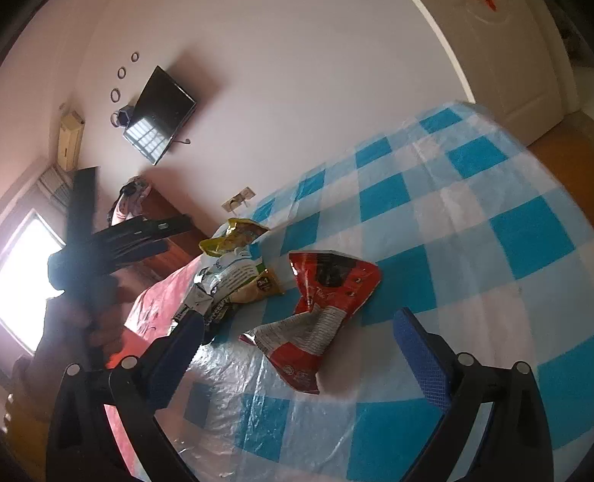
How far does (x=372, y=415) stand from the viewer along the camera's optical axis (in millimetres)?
109

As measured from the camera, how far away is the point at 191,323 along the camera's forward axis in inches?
3.80

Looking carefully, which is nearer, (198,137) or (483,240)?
(483,240)

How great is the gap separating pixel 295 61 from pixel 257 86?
0.272 metres

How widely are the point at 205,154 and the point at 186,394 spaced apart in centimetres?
165.3

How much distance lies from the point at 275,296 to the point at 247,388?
0.104 m

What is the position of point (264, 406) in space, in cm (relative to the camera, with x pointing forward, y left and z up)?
(16.2, 2.9, -14.0)

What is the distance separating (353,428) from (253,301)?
0.186 meters

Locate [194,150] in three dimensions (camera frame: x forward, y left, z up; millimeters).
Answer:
(1546, 763, 676)

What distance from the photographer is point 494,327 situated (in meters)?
0.093

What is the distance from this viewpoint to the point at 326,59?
37.80 inches

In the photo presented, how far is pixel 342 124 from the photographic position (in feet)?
4.046

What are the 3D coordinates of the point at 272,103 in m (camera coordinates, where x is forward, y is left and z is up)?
(1.210, 0.148, 0.811)

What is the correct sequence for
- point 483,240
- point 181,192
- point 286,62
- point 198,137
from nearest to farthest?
point 483,240 < point 286,62 < point 198,137 < point 181,192

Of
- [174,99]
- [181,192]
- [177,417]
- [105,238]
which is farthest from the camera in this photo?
[181,192]

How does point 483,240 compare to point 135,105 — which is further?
point 135,105

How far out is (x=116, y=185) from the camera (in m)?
1.954

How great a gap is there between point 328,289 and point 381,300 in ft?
0.137

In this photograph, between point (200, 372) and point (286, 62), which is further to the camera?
point (286, 62)

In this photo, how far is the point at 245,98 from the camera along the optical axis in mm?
1209

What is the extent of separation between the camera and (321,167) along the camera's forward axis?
15.54 inches

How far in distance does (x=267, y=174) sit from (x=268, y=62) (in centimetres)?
78.5

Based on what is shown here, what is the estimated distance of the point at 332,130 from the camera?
1.272 metres
